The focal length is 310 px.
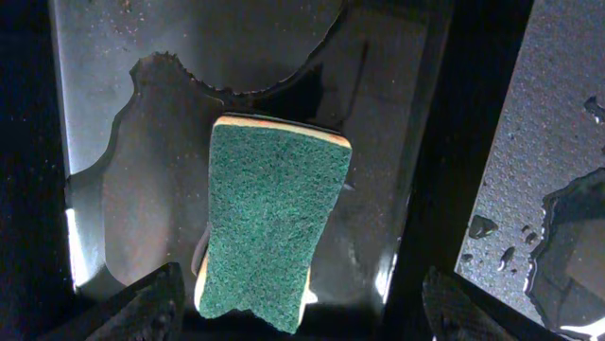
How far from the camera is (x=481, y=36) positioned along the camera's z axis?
12.6cm

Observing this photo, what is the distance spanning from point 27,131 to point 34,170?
1.7 cm

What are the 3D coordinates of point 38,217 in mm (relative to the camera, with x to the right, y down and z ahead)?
(-119, 21, 135)

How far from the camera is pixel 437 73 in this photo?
145 mm

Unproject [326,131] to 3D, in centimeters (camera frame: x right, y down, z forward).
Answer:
(1.0, -1.9, 14.8)

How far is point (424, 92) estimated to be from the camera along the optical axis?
14.7cm

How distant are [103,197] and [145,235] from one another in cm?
2.7

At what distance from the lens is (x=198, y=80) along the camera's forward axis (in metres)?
0.138

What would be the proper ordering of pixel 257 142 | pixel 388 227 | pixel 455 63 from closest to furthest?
1. pixel 257 142
2. pixel 455 63
3. pixel 388 227

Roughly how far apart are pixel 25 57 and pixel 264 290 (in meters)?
0.136

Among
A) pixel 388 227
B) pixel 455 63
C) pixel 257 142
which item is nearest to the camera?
pixel 257 142

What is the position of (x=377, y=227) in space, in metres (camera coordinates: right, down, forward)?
(0.039, 0.031, 0.165)

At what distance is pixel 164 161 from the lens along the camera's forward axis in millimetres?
148

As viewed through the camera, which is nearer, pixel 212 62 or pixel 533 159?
pixel 212 62

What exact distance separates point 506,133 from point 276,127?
0.118 m

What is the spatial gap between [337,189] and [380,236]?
5.7cm

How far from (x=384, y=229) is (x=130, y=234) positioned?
13.3cm

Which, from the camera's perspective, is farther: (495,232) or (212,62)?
(495,232)

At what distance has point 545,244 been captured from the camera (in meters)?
0.174

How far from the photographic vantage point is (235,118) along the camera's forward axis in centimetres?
11.8

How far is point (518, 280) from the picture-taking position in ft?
0.589

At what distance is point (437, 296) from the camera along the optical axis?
8.1 cm

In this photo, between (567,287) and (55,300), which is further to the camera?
(567,287)
